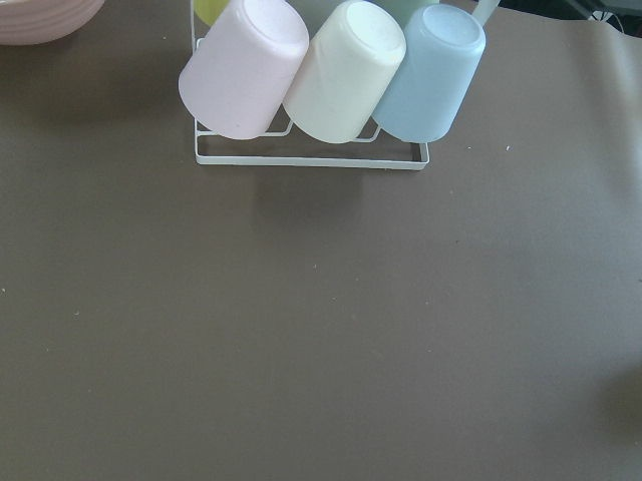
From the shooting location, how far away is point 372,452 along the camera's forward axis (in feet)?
1.254

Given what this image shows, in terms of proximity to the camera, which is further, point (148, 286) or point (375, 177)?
point (375, 177)

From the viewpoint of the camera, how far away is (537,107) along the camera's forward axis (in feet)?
1.766

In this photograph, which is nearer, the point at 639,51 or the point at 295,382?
the point at 295,382

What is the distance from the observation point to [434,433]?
398 millimetres

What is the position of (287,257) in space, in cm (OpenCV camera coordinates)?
(-3.1, 1.2, 41.9)

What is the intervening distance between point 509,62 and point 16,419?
0.600 meters

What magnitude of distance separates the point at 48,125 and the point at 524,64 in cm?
51.5

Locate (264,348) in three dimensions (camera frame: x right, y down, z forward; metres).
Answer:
(-0.048, 0.088, 0.390)

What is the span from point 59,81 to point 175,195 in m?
0.152

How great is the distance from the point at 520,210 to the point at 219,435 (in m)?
0.363

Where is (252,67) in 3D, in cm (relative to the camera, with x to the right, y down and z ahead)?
(-4.5, -11.4, 30.3)

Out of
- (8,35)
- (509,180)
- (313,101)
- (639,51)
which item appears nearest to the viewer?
(313,101)

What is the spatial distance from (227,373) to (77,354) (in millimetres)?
115

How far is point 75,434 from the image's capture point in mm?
343

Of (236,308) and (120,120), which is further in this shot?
(120,120)

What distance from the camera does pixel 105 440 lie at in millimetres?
345

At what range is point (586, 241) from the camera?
19.44 inches

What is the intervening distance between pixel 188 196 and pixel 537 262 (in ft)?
1.140

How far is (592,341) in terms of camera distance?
45.8 centimetres

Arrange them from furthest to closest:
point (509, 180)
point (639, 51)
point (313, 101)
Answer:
1. point (639, 51)
2. point (509, 180)
3. point (313, 101)

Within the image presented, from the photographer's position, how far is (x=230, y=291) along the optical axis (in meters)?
0.399

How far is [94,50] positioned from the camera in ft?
1.451
